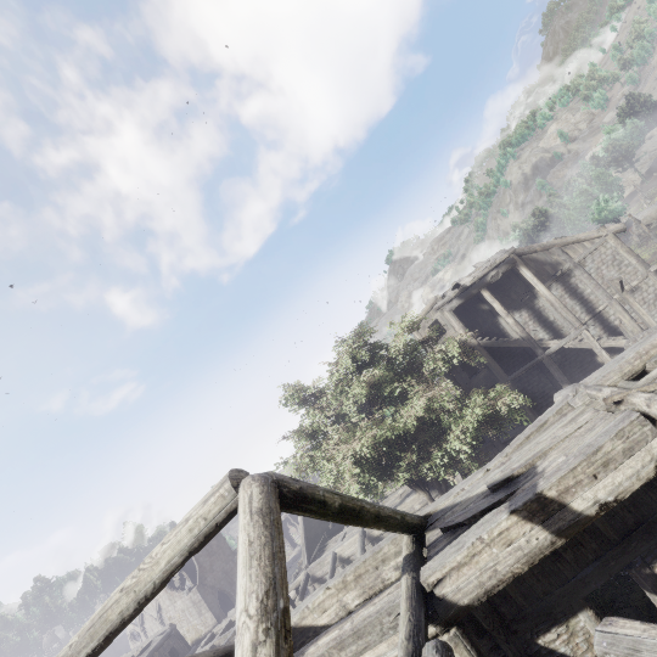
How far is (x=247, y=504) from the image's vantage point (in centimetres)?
424

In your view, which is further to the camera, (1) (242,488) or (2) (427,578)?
(2) (427,578)

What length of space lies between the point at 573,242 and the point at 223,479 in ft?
79.2

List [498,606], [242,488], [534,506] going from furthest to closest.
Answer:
[498,606], [534,506], [242,488]

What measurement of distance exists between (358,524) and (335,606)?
422 cm

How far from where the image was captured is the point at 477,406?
13925mm

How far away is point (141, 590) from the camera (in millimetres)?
4914

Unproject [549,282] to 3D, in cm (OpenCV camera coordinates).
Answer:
(1284, -258, 2225)

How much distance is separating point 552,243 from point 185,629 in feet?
158

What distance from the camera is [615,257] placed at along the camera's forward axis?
70.4 ft

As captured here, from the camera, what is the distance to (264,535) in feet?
12.6

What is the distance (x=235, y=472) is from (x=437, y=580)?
394cm

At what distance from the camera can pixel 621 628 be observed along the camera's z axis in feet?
9.12

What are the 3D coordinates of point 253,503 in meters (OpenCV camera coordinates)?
(-0.81, 1.93, 4.23)

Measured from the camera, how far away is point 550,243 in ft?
73.3

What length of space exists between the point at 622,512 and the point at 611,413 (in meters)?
3.04

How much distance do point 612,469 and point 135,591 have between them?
6.92 meters

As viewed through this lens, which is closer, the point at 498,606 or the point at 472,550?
the point at 472,550

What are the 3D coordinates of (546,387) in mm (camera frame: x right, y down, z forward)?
(12702, 3483, 22027)

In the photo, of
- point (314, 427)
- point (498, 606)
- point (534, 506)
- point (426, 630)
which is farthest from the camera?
point (314, 427)

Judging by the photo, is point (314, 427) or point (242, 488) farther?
point (314, 427)

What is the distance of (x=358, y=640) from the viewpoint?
20.8ft

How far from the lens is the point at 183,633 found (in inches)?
1555
